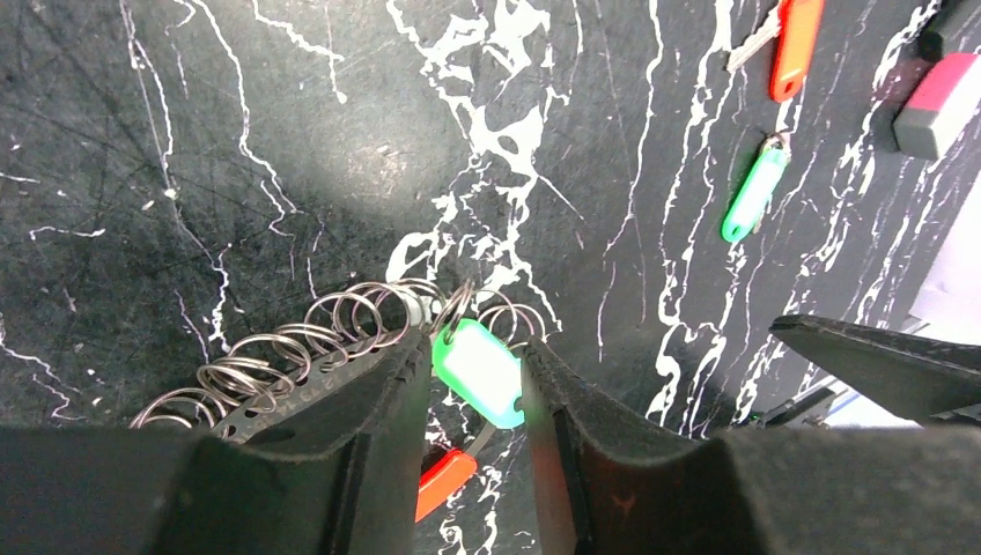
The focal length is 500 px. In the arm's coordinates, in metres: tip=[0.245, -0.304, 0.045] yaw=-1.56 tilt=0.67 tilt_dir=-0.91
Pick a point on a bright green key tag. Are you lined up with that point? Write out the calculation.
Bright green key tag: at (474, 363)
Going straight down, the gripper lands at: (451, 320)
Error right in the picture ≈ 0.004 m
Error up in the picture ≈ -0.014 m
Picture right, in the arm's axes = (cos(yaw), sin(yaw)) = (cos(-1.56), sin(-1.56)) = (0.011, -1.000)
Picture up, in the arm's axes = (-sin(yaw), cos(yaw)) = (1.000, 0.011)
Move = error right × picture right + error up × picture up = 0.004 × (0.011, -1.000) + (-0.014) × (1.000, 0.011) = (-0.014, -0.004) m
Goal = tip + move = (0.245, -0.304) + (-0.014, -0.004) = (0.231, -0.308) m
Distance to move = √((-0.014)² + (-0.004)²) = 0.015 m
Lined up (within 0.02 m)? 0.015 < 0.02, so yes
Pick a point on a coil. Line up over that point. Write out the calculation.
Coil: at (341, 332)
Going straight down, the gripper lands at: (451, 320)
Error right in the picture ≈ -0.031 m
Error up in the picture ≈ -0.003 m
Picture right, in the arm's axes = (cos(yaw), sin(yaw)) = (cos(-1.56), sin(-1.56)) = (0.011, -1.000)
Picture up, in the arm's axes = (-sin(yaw), cos(yaw)) = (1.000, 0.011)
Move = error right × picture right + error up × picture up = -0.031 × (0.011, -1.000) + (-0.003) × (1.000, 0.011) = (-0.003, 0.031) m
Goal = tip + move = (0.245, -0.304) + (-0.003, 0.031) = (0.242, -0.273) m
Distance to move = √((-0.003)² + 0.031²) = 0.031 m
Lined up already (within 0.02 m)? 0.031 ≥ 0.02, so no
